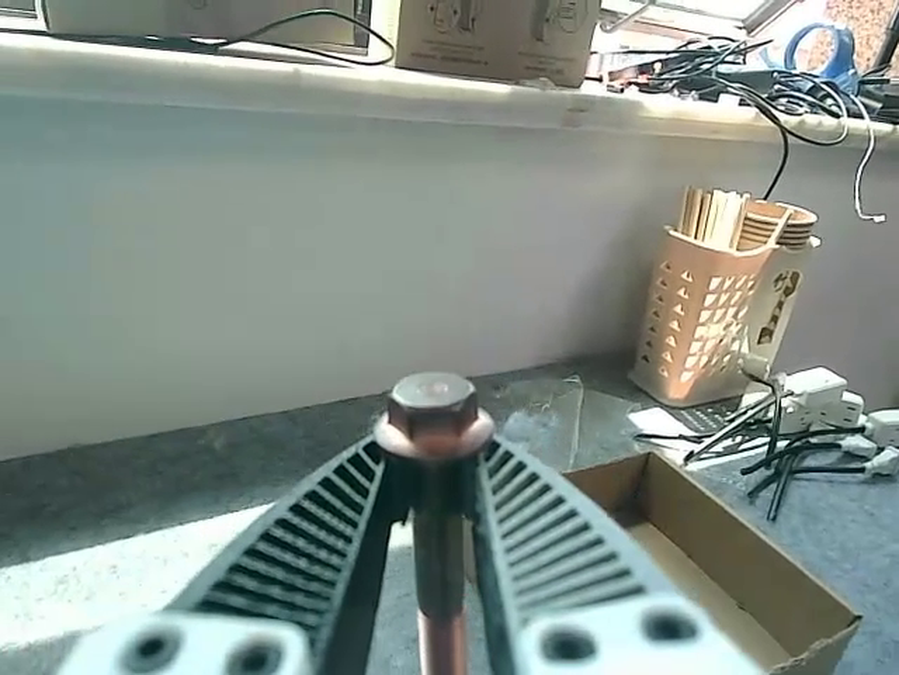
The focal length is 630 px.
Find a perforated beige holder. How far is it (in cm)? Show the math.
Location: (704, 284)
Edge pixels: (646, 309), (745, 331)
Span in the image = sqrt((745 - 646)^2 + (331 - 309)^2) = 101 px
Actual span ≈ 9.2 cm
Distance = focal length * actual span / span in the image = 630 * 9.2 / 101 = 57.4 cm
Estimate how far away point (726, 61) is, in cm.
71.6
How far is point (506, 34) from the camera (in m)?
0.51
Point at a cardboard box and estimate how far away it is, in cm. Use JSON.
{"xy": [773, 608], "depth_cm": 36.3}
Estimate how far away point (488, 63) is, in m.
0.52
